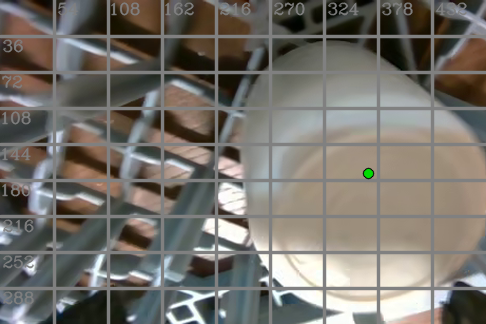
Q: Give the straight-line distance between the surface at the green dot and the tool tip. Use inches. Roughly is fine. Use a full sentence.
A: The distance from the fingertips to the surface at the green dot is 2 inches.
